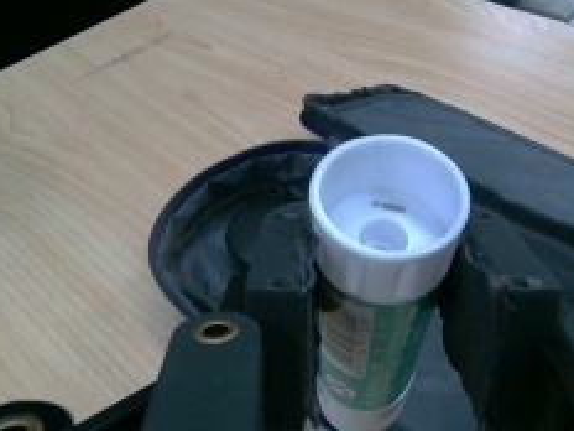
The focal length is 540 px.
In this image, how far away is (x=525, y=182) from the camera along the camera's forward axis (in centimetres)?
24.4

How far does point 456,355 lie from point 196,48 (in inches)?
16.41

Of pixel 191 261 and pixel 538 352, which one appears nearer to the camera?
pixel 538 352

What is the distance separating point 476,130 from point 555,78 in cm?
11.6

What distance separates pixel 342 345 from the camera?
4.17 inches

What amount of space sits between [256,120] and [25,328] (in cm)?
19.0

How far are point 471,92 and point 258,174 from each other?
174 millimetres

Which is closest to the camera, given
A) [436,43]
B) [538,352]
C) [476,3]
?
[538,352]

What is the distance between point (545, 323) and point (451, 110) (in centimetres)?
28.1

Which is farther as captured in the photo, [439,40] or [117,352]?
[439,40]

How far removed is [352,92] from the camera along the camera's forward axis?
343 mm

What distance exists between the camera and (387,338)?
0.097m

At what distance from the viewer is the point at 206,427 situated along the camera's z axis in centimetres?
5.6

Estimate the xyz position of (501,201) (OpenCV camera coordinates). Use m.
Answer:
(0.094, -0.006, 0.228)

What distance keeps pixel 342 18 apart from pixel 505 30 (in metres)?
0.137

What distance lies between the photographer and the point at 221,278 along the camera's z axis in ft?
0.866

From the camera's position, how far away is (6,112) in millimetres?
425

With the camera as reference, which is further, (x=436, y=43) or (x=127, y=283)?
(x=436, y=43)

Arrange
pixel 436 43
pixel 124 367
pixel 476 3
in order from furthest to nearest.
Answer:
1. pixel 476 3
2. pixel 436 43
3. pixel 124 367

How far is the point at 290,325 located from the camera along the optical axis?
0.076 metres

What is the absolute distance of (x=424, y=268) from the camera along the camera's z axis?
0.082 m

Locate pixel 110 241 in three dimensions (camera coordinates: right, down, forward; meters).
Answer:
(-0.100, 0.015, 0.316)

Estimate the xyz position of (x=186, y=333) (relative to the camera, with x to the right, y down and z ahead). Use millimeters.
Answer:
(-13, 15, 72)
